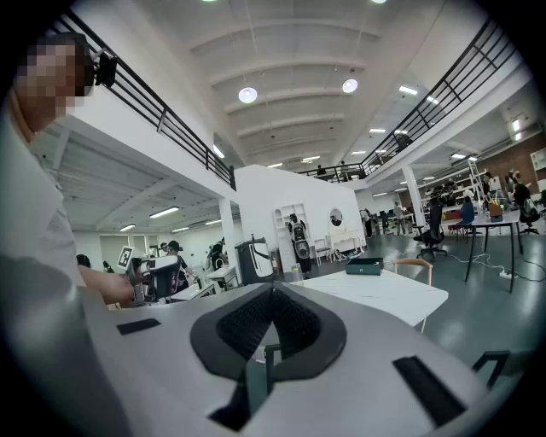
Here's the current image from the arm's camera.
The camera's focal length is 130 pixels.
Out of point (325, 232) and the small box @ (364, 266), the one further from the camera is point (325, 232).
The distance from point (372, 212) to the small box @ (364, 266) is 24 feet.
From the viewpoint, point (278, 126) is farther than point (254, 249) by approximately 9 feet.
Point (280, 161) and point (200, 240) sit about 23 feet from each other.
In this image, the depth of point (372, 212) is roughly 20 feet.
